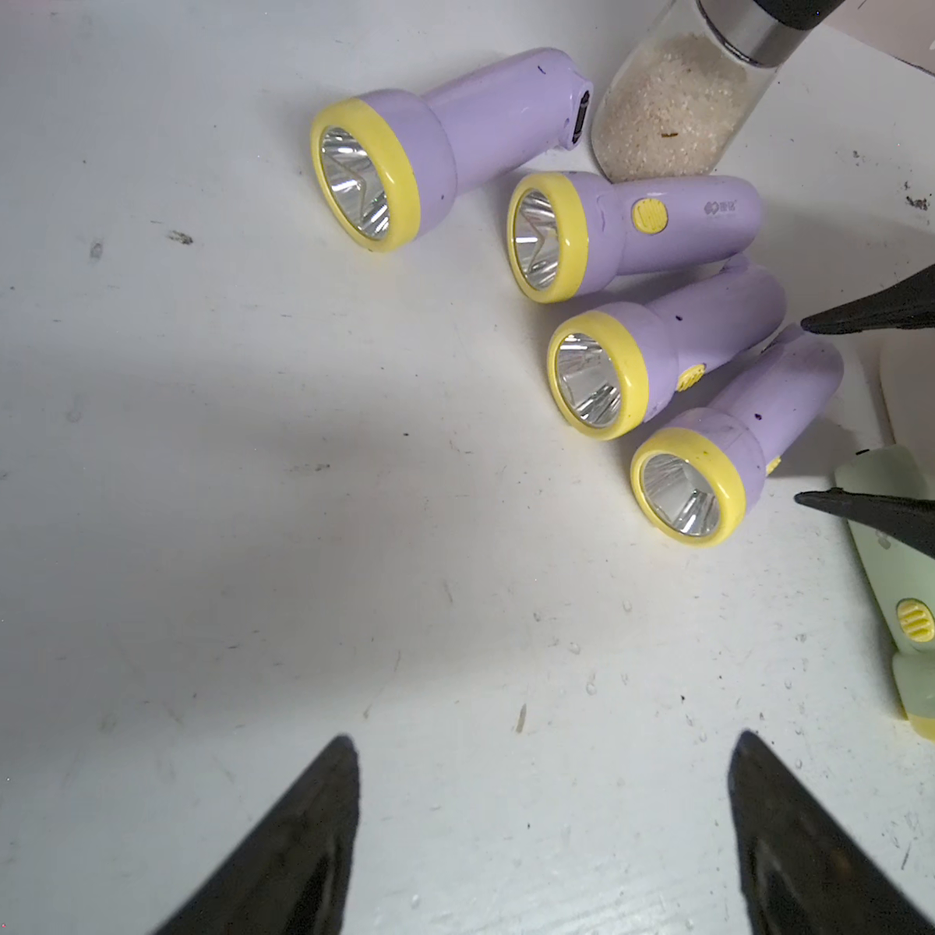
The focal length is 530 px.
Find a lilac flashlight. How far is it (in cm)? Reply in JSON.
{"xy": [401, 150], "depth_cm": 16.9}
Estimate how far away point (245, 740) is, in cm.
14.9
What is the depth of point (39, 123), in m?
0.170
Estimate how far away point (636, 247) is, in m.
0.214
